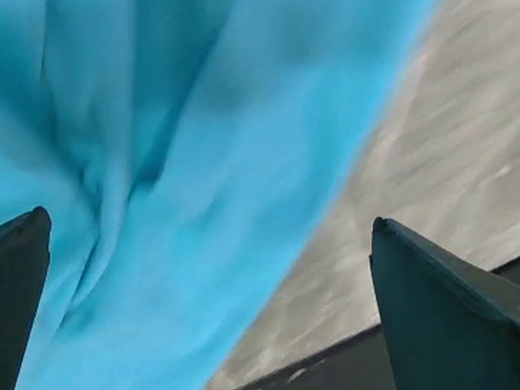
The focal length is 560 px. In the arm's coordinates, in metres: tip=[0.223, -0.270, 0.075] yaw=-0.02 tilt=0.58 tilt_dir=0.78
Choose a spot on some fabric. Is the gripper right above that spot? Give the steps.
Fabric: at (139, 27)
Spot straight below the gripper: (142, 135)
Gap right in the image ≈ 0.001 m
Gap up in the image ≈ 0.040 m
Image right, in the arm's axes = (cos(yaw), sin(yaw)) = (cos(-0.02), sin(-0.02)) = (1.000, -0.020)
Image up, in the arm's axes = (-sin(yaw), cos(yaw)) = (0.020, 1.000)
Move = gap right × image right + gap up × image up = 0.001 × (1.000, -0.020) + 0.040 × (0.020, 1.000) = (0.002, 0.040) m
New position = tip + move = (0.223, -0.270) + (0.002, 0.040) = (0.225, -0.230) m
Length of the move = √(0.002² + 0.040²) = 0.040 m
Lined up (within 0.02 m)? 0.040 ≥ 0.02, so no
